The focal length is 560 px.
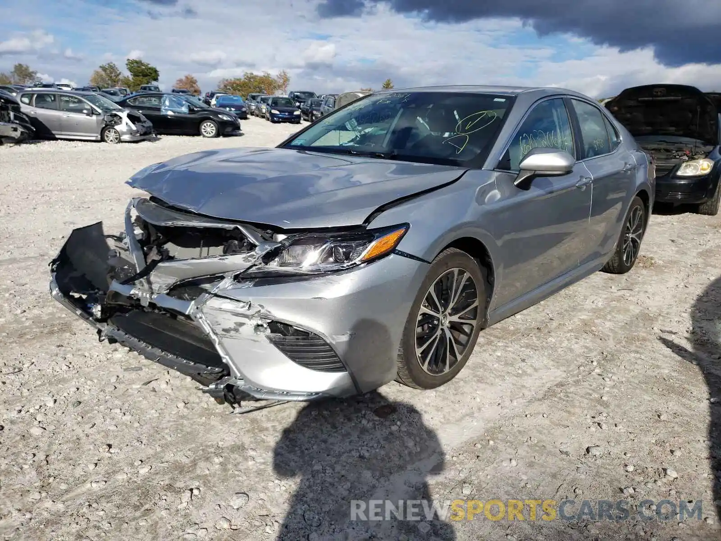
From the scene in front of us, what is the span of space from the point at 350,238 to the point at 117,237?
1843mm

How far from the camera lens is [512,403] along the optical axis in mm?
3139

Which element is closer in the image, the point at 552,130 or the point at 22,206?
the point at 552,130

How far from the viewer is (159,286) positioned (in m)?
2.72

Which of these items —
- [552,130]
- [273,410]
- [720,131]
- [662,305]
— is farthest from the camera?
[720,131]

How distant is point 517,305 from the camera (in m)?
3.65

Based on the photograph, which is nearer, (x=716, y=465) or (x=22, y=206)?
(x=716, y=465)

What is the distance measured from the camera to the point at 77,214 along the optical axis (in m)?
6.96

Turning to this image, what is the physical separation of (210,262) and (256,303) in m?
0.34

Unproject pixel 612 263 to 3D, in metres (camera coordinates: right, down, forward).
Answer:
(2.35, -0.07, 5.24)

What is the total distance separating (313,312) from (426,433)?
3.07 ft

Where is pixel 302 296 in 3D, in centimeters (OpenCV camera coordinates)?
(-25, 11, 238)

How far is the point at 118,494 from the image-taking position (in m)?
2.31

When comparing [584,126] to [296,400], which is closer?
[296,400]

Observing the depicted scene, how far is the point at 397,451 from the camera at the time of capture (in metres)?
2.67

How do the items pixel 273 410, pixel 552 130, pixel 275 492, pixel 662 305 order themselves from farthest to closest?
pixel 662 305 → pixel 552 130 → pixel 273 410 → pixel 275 492

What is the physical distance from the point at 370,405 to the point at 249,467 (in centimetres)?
77

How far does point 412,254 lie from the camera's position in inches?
104

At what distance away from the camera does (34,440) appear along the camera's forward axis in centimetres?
262

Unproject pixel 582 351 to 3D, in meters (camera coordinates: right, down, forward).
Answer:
(1.52, 0.56, 3.83)

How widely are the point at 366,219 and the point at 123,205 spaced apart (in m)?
6.17

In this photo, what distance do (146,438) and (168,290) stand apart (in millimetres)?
718

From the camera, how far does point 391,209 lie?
2.63m
